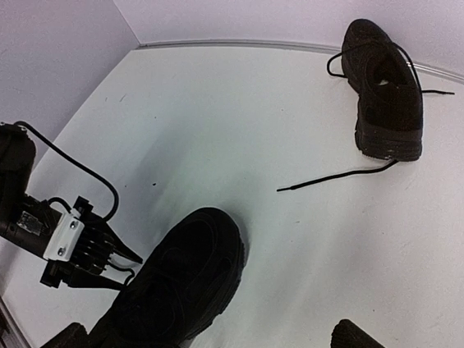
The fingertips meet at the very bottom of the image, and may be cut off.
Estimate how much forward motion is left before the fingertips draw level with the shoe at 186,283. 13.5 cm.
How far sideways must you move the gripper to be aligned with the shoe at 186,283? Left: 2.5 cm.
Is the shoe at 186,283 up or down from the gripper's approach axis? Down.
